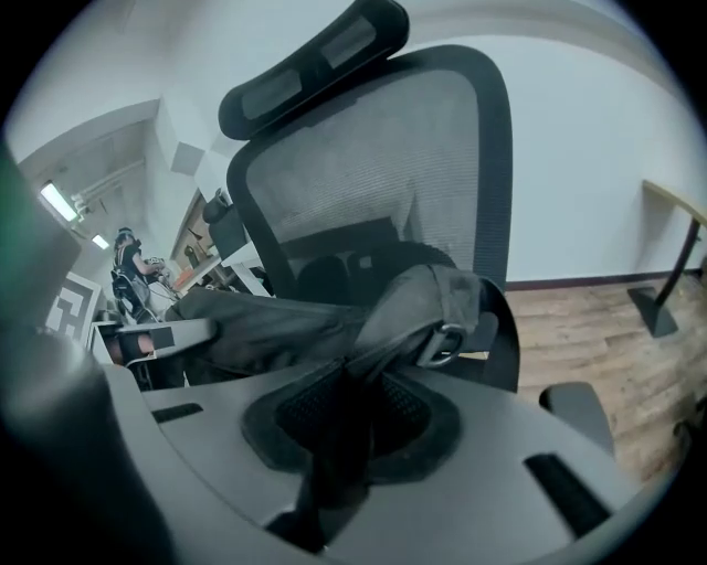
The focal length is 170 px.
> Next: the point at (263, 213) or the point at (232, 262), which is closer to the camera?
the point at (263, 213)
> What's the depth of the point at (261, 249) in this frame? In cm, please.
34.2 centimetres
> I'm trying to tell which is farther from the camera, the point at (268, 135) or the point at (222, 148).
the point at (222, 148)
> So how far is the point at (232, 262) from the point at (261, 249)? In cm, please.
45.5 centimetres
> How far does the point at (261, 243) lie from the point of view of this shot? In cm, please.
34.0 centimetres
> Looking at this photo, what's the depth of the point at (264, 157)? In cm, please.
26.5 centimetres
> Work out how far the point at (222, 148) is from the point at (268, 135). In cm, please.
111.5 centimetres
